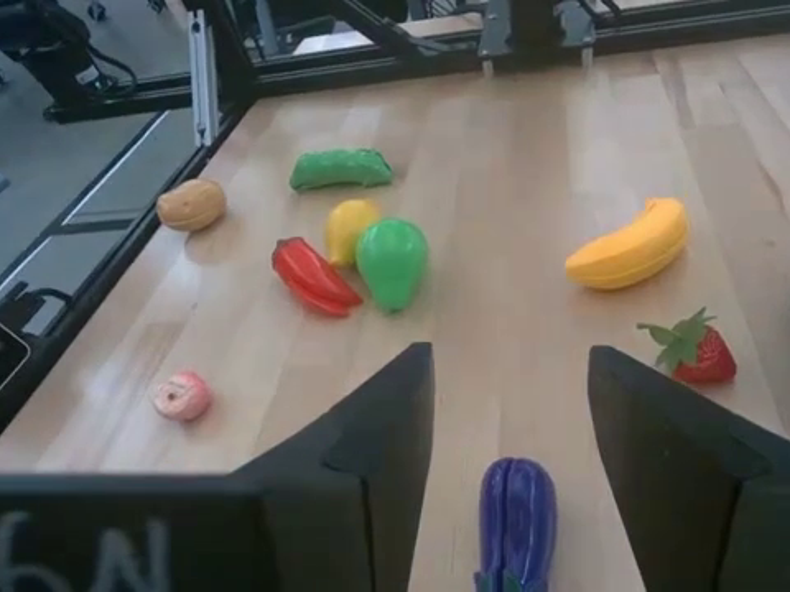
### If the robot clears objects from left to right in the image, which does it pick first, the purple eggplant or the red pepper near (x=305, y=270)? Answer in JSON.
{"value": "the red pepper"}

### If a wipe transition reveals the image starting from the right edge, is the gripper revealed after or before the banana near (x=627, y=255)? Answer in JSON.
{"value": "after"}

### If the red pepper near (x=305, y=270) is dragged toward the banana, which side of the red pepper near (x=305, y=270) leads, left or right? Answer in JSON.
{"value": "right"}

